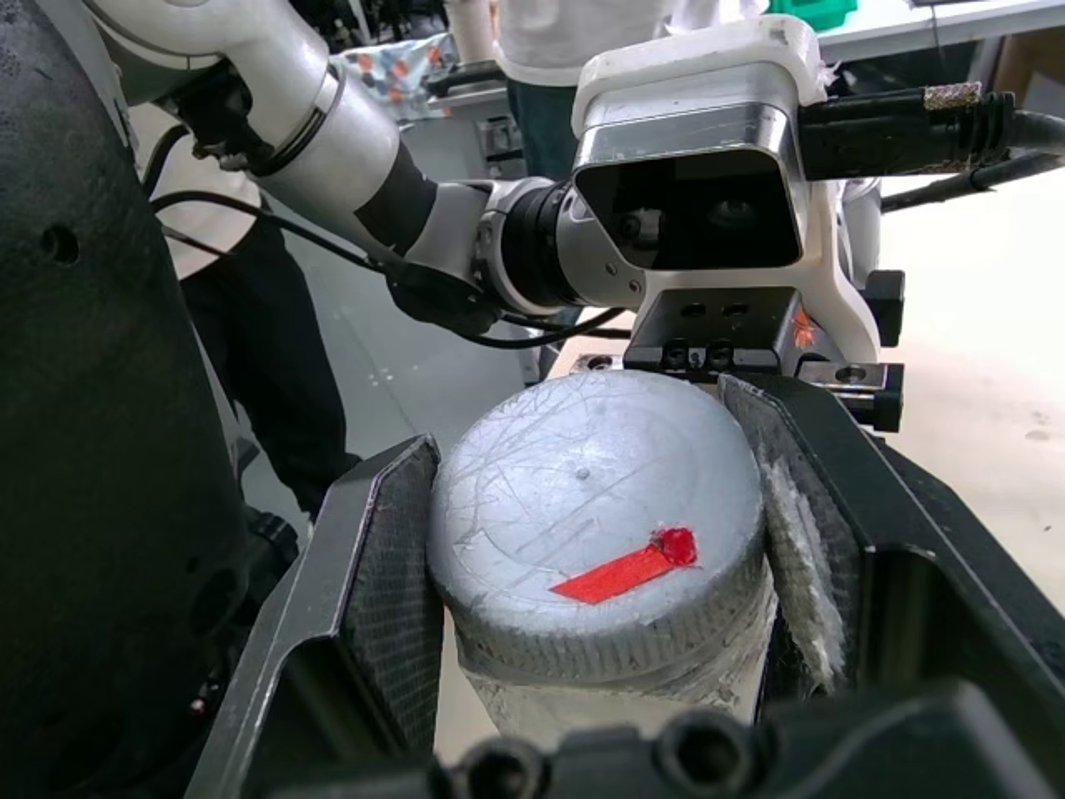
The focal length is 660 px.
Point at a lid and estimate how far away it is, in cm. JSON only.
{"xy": [591, 533], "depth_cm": 7.9}
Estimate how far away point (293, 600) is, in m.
0.066
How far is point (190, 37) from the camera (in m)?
0.227
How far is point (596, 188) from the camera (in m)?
0.133
